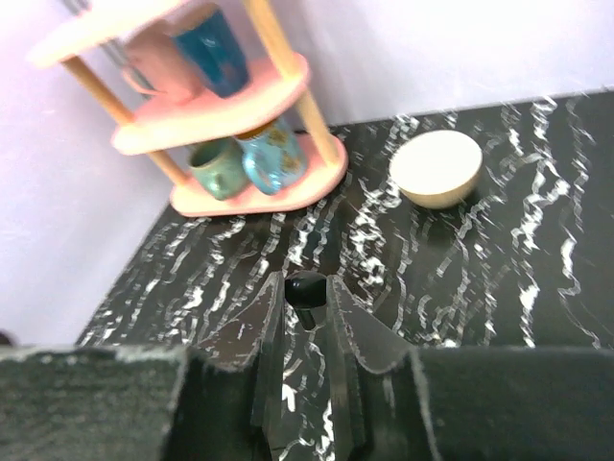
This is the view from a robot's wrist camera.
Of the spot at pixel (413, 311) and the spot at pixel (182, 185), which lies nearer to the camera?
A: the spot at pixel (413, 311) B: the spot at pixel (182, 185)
A
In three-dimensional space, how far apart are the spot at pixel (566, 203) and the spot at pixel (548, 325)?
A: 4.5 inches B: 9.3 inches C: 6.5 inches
C
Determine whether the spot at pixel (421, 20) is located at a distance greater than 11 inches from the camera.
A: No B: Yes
B
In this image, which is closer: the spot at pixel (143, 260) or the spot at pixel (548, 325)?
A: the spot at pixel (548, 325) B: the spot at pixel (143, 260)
A
